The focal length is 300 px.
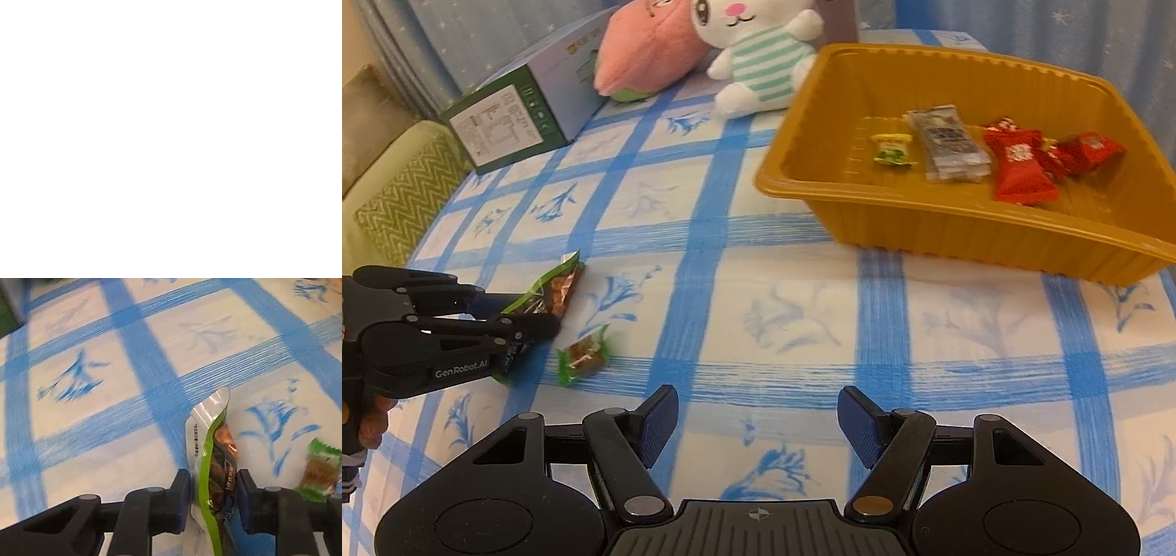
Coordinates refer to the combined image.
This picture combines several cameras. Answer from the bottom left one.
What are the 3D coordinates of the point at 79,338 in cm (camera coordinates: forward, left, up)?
(27.4, 8.8, 7.3)

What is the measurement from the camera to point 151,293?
29.5cm

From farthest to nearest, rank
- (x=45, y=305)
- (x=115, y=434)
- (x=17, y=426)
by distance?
(x=45, y=305) → (x=17, y=426) → (x=115, y=434)

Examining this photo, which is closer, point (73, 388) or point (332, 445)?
point (332, 445)

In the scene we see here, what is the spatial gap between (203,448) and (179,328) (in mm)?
138

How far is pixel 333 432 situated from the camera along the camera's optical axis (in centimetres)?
17.9

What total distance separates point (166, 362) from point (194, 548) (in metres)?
0.14

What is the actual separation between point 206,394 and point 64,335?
16.1cm

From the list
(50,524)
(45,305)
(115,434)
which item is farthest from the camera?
(45,305)

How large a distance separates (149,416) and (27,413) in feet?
0.35

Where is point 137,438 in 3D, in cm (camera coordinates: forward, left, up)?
(20.5, 2.3, -1.4)

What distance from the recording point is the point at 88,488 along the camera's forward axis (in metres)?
0.19

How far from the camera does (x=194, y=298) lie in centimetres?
27.7

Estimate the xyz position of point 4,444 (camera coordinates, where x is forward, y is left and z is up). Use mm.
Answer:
(222, 137, -24)

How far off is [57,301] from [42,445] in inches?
7.67

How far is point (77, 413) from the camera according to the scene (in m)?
0.22

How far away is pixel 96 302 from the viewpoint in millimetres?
305

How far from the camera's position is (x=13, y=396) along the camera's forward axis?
24.9 cm

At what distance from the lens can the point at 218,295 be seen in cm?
27.3

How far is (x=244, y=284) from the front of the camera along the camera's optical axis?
276 mm

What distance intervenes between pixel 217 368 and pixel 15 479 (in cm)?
17.5

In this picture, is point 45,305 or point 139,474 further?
point 45,305
